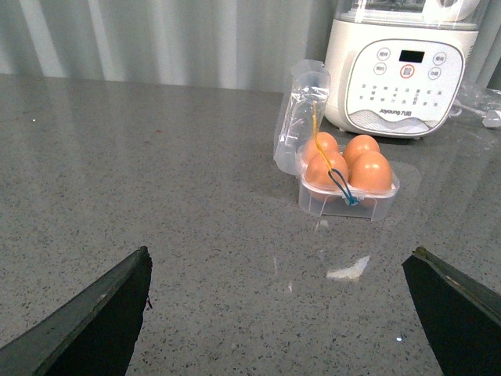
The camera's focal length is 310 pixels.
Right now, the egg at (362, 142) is 11.1 in from the gripper tips.
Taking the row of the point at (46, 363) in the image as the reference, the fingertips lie above it.
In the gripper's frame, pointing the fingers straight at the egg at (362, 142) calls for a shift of 4.6 in to the right and 2.2 in down.
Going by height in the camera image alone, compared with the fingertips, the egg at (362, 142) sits higher.
